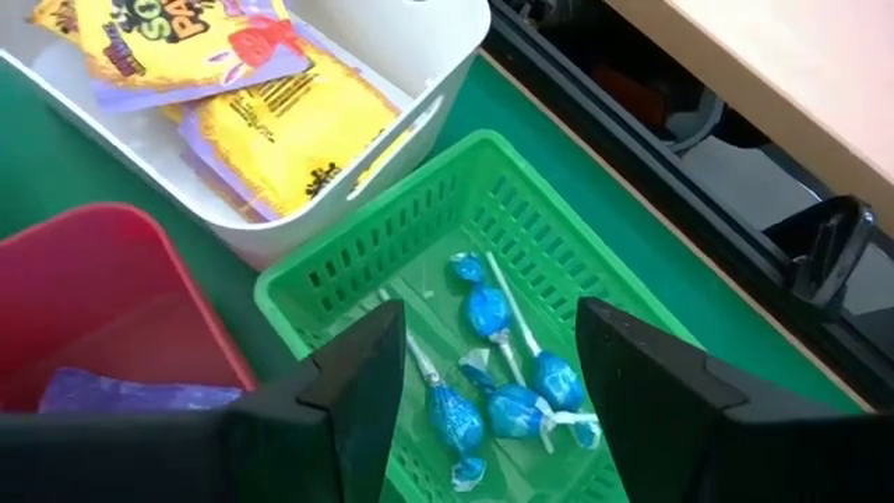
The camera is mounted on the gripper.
Estimate the straight-line distance from the gripper tips to the white bin seen at (414, 37). Measure in cm. A rough figure will do.
15
Estimate the straight-line distance from the gripper tips to the red bin seen at (106, 313). Measure in cm. A rough figure will do.
16
Estimate the straight-line distance from the gripper tips to the white stick seen at (492, 259). Measure in cm. A rough figure will do.
11
Estimate the straight-line distance from the gripper tips to the green bin seen at (477, 203). Measure in cm. A rough figure will do.
11
